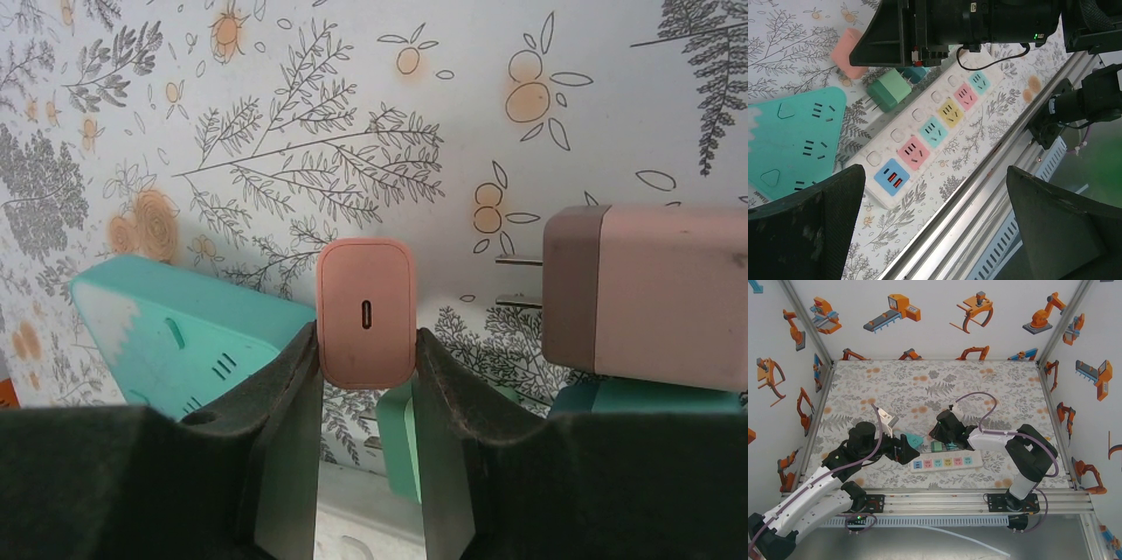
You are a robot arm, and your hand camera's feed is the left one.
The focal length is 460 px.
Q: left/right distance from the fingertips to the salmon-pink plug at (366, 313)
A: left 0.1cm
